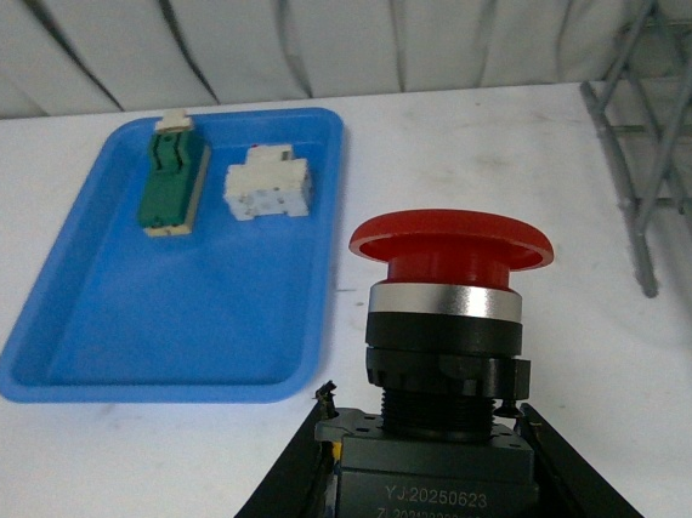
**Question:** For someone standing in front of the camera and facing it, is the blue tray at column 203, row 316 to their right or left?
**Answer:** right

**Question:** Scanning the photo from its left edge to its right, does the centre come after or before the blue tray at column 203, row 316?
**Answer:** after

